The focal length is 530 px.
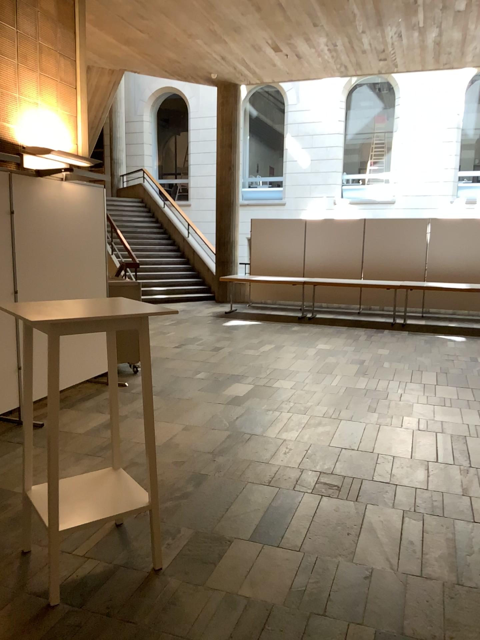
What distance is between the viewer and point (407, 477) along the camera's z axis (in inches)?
132

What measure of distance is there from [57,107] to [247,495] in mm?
3789

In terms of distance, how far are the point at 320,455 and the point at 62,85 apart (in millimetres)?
3940

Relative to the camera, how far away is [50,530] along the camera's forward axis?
2178 mm

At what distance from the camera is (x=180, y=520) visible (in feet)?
9.27

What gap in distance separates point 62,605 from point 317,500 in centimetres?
148

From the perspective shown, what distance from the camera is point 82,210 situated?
4863 mm

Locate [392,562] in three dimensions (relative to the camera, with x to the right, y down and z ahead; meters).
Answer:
(0.71, 1.16, 2.47)

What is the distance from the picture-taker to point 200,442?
388 centimetres

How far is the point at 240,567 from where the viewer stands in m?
2.42

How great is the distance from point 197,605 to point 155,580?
250 mm

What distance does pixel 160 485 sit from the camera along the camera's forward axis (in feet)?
10.6

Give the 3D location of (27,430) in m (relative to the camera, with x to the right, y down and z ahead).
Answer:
(-1.03, 0.57, 2.59)

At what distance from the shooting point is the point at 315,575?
7.79 feet

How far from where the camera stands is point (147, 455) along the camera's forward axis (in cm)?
261

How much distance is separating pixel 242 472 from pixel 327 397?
1.72m

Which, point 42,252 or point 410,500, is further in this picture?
point 42,252

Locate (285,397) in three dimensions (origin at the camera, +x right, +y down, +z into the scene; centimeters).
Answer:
(42, 78, 489)

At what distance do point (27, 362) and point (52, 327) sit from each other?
901 millimetres
